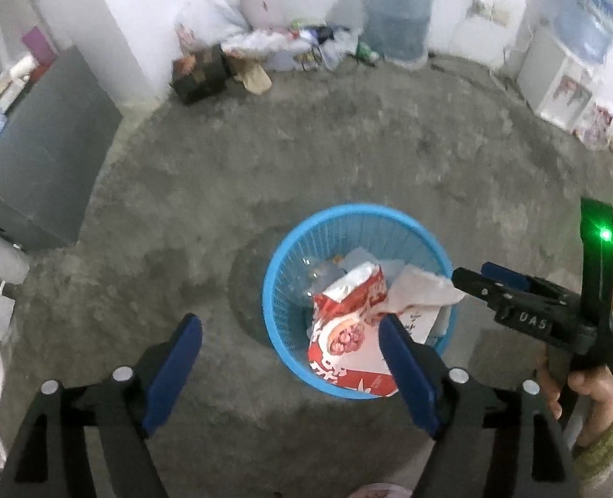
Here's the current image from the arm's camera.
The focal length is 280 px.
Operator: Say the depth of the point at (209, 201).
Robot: about 64 centimeters
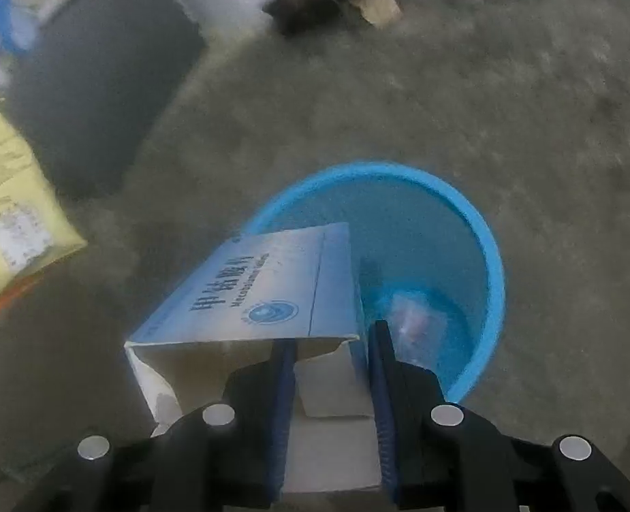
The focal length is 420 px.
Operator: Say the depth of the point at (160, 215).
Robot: about 82 centimeters
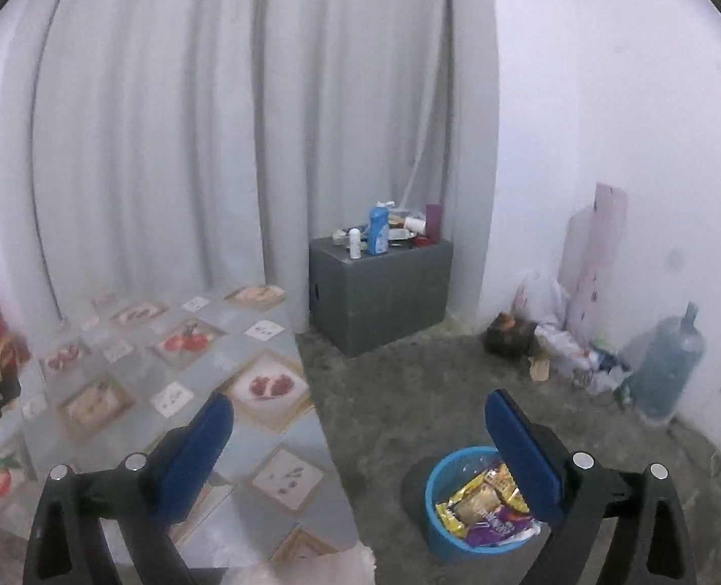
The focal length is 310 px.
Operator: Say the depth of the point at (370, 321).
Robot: about 118 centimeters
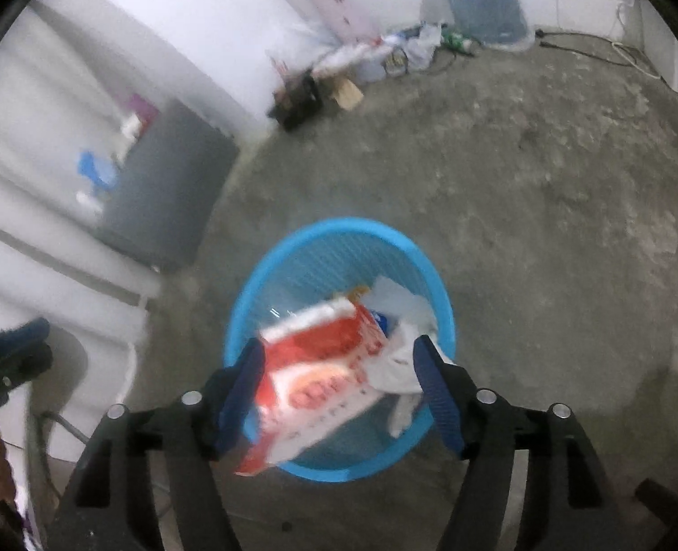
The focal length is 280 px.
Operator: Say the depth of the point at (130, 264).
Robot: about 92 centimeters
